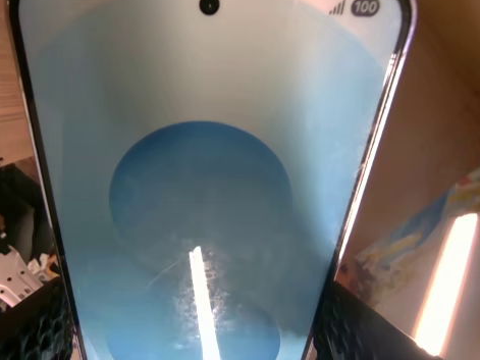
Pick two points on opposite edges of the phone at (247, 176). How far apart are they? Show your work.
True size ≈ 7.1 cm
Endpoints: (41, 176), (366, 176)
Size in pixels = 366 - 41 = 325 px
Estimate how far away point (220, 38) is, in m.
0.06
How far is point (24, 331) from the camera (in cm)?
6.9
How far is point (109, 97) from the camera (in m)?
0.07
